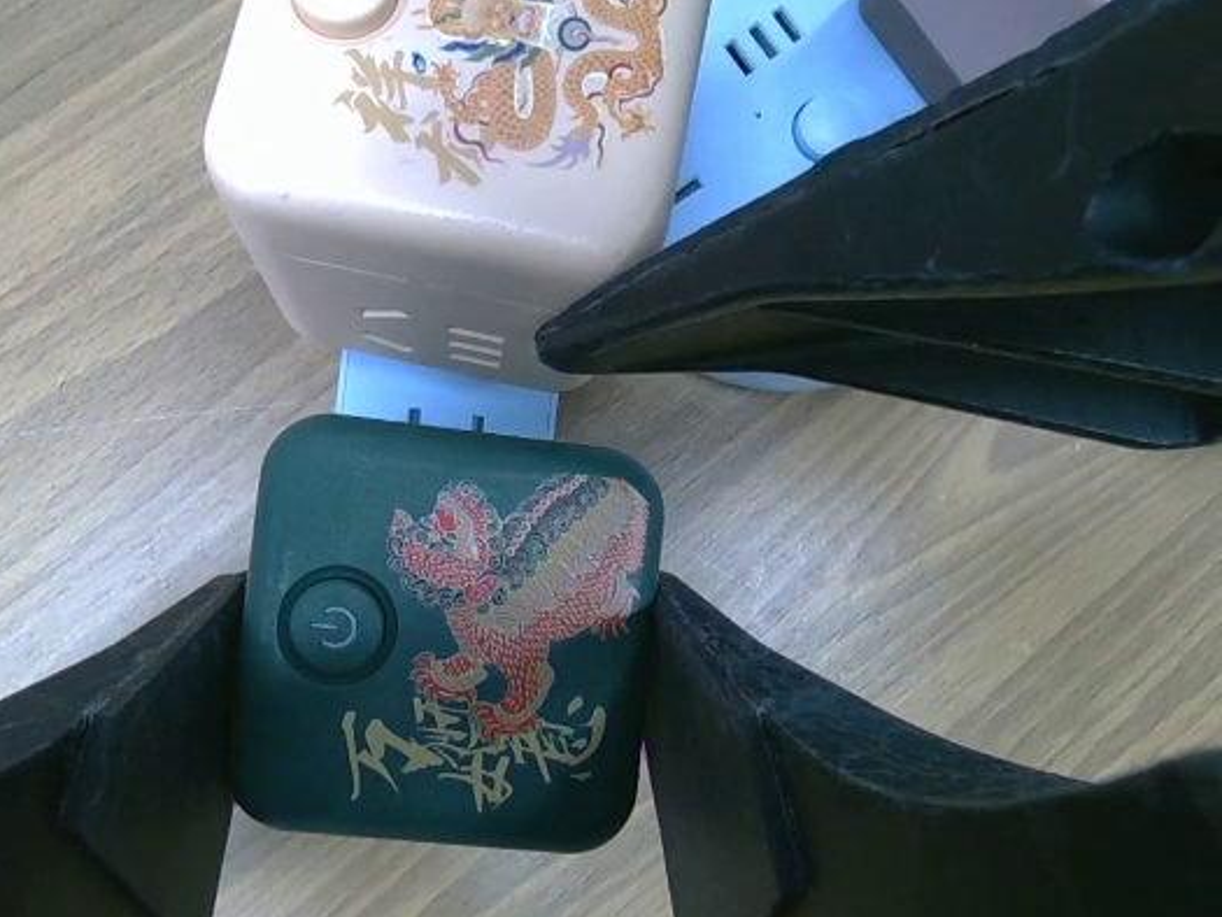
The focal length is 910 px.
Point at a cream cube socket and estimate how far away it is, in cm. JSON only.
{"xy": [443, 140], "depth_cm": 10.4}
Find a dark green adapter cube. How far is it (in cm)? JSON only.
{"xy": [448, 594], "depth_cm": 12.0}
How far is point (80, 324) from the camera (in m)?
0.201
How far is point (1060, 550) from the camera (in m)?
0.224
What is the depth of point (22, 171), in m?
0.201
